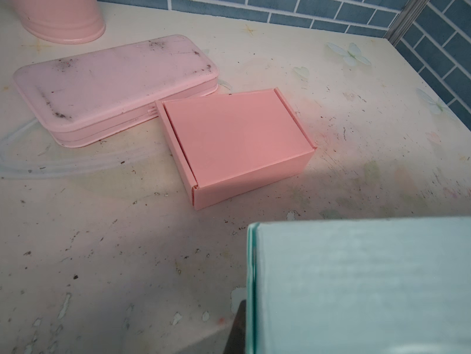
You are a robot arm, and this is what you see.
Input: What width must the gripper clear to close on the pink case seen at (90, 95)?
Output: It's about 9.6 cm across.
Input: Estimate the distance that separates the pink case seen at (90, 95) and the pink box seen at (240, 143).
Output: 15.8 cm
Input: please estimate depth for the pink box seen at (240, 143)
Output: Approximately 21.0 cm.
